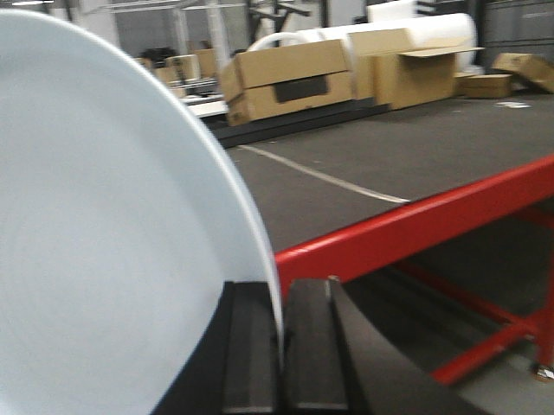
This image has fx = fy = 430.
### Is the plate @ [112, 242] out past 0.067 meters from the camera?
Yep.

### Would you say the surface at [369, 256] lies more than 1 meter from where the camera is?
Nope.

